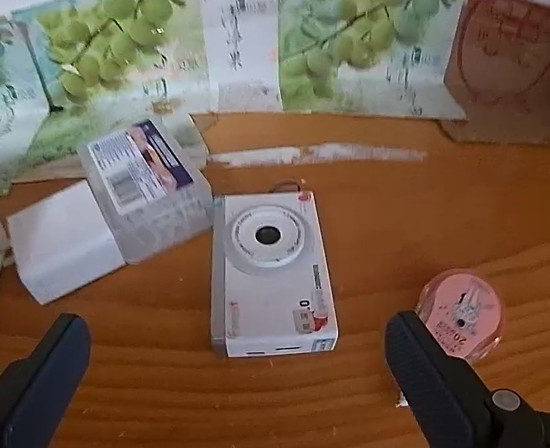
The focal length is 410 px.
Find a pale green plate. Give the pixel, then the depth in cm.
I can't find the pale green plate in this picture.
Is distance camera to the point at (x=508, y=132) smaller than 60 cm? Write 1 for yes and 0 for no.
1
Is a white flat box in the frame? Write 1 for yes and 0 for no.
1
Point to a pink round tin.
(x=462, y=312)
